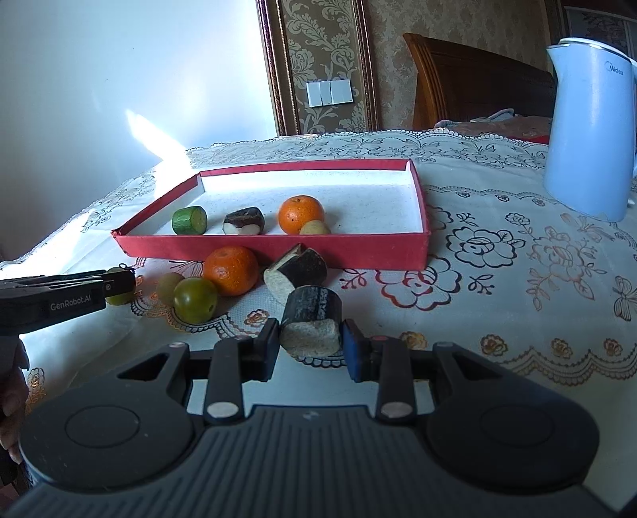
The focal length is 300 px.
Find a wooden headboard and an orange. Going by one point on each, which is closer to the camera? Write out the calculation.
Wooden headboard: at (465, 83), depth ≈ 109.2 cm
Orange: at (231, 267), depth ≈ 21.2 cm
Depths: 21.2 < 109.2
Answer: orange
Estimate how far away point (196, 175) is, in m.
0.423
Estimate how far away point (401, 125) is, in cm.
117.8
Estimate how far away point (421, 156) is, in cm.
46.4
